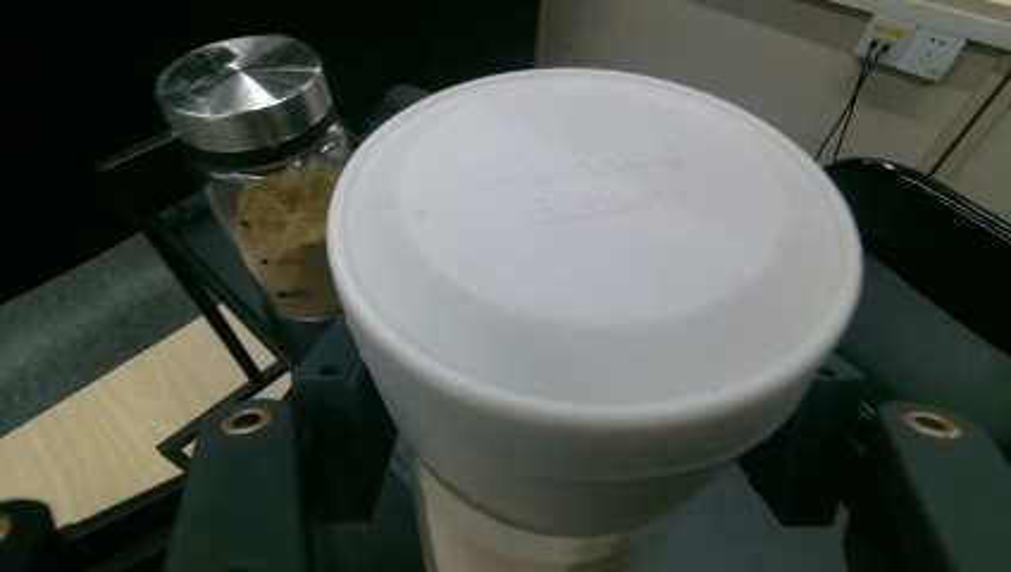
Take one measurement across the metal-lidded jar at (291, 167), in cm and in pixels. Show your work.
Real size ≈ 5.8 cm
Endpoints: (213, 207), (349, 139)
Size in pixels = √((349 - 213)² + (207 - 139)²) = 152 px
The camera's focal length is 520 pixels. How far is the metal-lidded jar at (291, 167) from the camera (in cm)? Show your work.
Distance = focal length × real size / size in pixels = 520 × 5.8 / 152 = 19.8 cm
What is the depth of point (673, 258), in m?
0.060
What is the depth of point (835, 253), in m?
0.060
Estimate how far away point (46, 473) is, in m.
0.479
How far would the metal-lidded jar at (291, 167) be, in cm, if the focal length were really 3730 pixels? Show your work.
Distance = focal length × real size / size in pixels = 3730 × 5.8 / 152 = 142.3 cm
